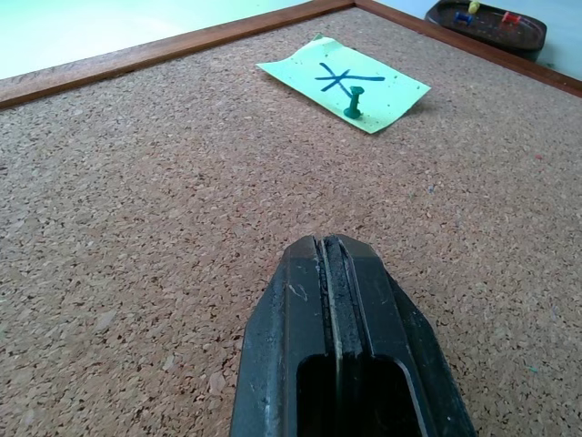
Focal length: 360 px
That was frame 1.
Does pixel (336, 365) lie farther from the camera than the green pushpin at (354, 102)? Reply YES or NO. NO
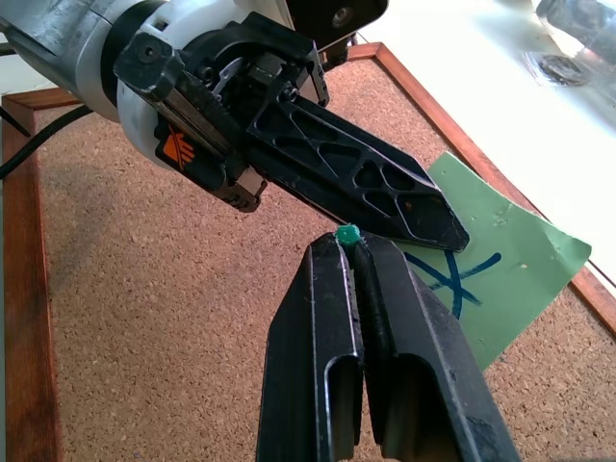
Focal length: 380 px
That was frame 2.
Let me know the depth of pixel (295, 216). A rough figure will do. 22 cm
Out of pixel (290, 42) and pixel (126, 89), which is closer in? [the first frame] Pixel (126, 89)
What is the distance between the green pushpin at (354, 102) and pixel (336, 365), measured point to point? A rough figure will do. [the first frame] 13 cm
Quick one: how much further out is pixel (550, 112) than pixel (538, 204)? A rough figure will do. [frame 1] 5 cm
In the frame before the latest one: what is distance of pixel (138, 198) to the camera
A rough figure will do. 12 cm
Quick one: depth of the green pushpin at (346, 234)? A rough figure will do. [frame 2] 9 cm
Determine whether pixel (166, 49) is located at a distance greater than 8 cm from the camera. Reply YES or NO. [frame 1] YES
